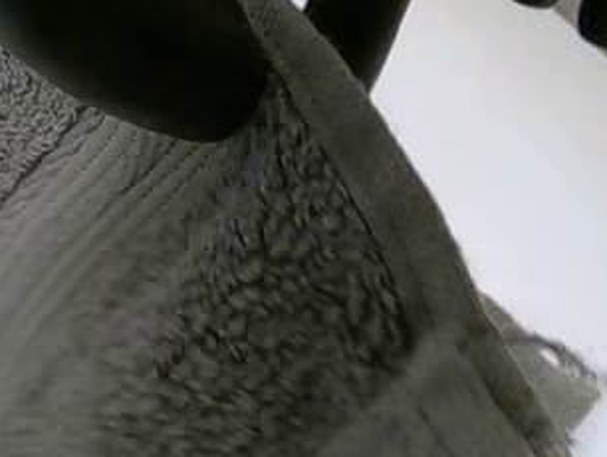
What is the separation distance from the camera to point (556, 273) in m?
0.47

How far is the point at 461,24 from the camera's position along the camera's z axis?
609mm

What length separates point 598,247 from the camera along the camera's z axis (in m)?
0.49

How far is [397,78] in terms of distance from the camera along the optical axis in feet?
1.72

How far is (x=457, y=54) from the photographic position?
57.4 cm

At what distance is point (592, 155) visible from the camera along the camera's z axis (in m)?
0.55

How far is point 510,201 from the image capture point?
0.49 meters

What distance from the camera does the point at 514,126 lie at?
0.54 m
